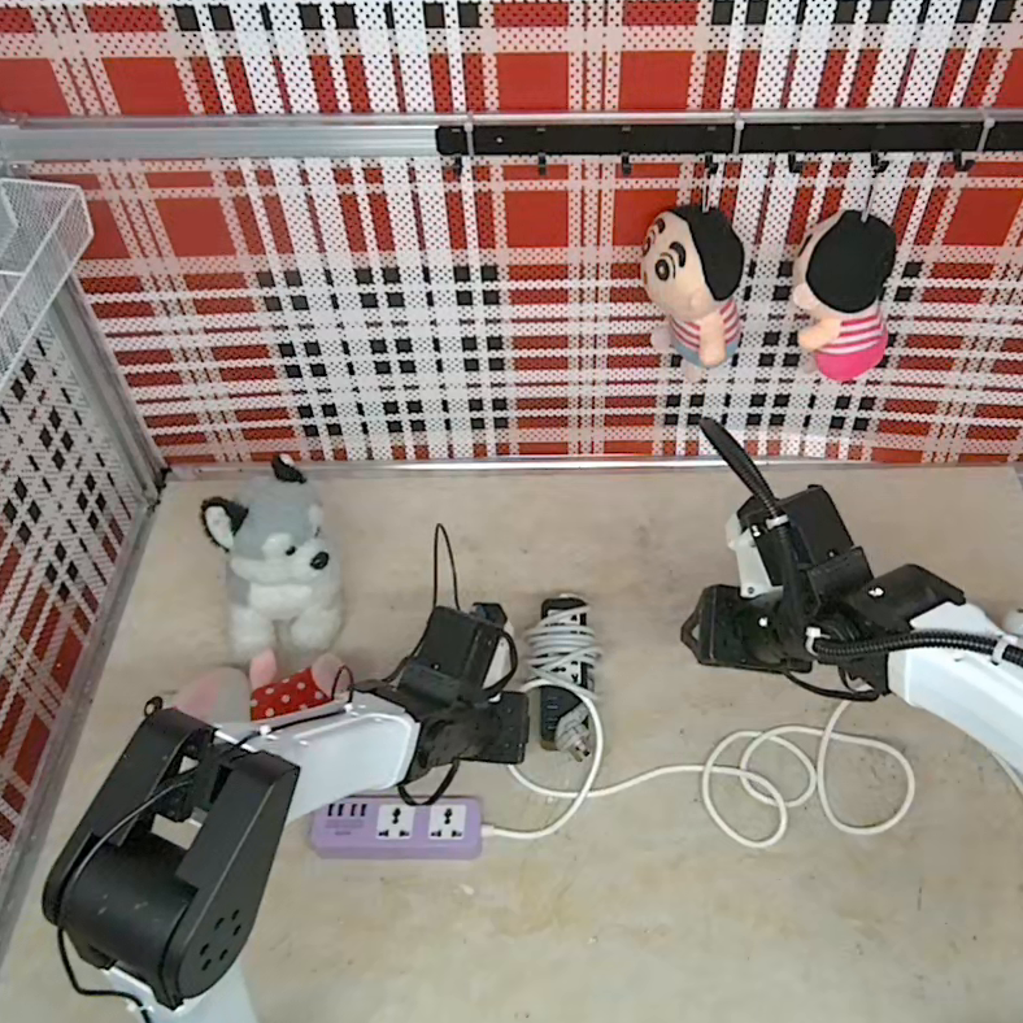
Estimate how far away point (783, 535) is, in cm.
67.9
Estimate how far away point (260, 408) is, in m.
1.214
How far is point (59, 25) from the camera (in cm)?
85.2
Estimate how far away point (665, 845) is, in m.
0.917
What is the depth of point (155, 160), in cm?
95.3
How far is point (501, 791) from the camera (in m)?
0.950
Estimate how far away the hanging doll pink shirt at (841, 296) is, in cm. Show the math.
Edge pixels: (835, 383), (847, 210)
Physical span ≈ 17.7 cm
Apparent span = √((847 - 835)² + (383 - 210)²) = 173 px
Focal length ≈ 950 px
Depth = focal length · physical span / apparent span = 950 · 17.7 / 173 = 97.2 cm
